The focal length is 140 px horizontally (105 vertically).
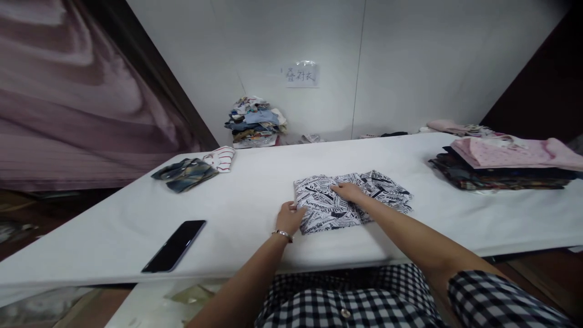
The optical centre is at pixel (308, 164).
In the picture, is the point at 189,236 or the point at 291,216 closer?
the point at 291,216

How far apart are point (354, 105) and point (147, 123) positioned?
185.2cm

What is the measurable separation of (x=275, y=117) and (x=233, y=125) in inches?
14.27

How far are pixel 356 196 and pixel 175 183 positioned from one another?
2.493 ft

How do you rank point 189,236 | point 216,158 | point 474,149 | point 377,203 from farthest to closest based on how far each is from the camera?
point 216,158 → point 474,149 → point 189,236 → point 377,203

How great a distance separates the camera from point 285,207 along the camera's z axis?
0.42 meters

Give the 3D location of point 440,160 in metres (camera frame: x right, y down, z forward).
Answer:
(0.573, -0.021, 0.614)

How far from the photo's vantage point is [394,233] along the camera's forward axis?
30.0cm

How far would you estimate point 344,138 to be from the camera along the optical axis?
1.62m

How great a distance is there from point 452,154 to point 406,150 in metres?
0.23

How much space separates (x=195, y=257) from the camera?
1.208 feet

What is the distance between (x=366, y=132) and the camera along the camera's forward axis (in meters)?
1.63

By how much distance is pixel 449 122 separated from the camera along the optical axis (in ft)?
5.21

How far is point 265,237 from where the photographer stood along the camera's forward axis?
404mm

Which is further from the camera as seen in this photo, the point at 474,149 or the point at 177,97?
the point at 177,97

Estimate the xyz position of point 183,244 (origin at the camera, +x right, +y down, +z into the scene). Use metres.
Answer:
(-0.358, 0.302, 0.401)

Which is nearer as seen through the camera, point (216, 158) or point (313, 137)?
point (216, 158)

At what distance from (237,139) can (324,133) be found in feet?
2.87

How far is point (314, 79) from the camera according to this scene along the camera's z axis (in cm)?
121.1

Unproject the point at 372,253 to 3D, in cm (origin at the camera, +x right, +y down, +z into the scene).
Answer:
(15.1, 28.1, 33.6)

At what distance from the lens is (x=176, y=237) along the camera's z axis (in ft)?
1.38

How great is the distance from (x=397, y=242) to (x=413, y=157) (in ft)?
2.01

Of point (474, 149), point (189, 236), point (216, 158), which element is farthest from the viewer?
point (216, 158)
